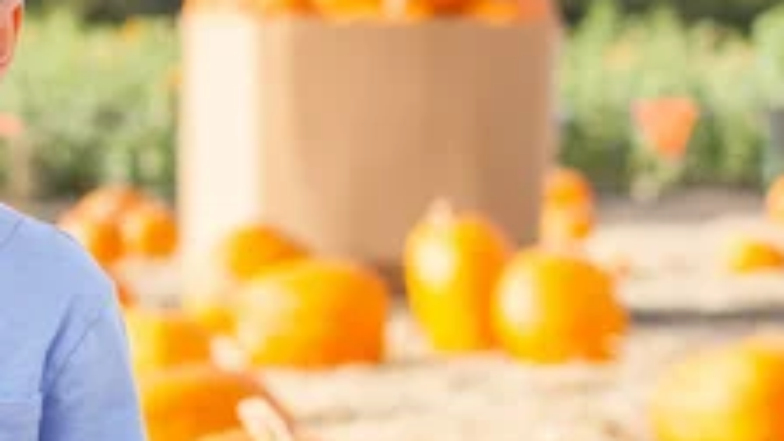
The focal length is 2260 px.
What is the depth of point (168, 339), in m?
6.674
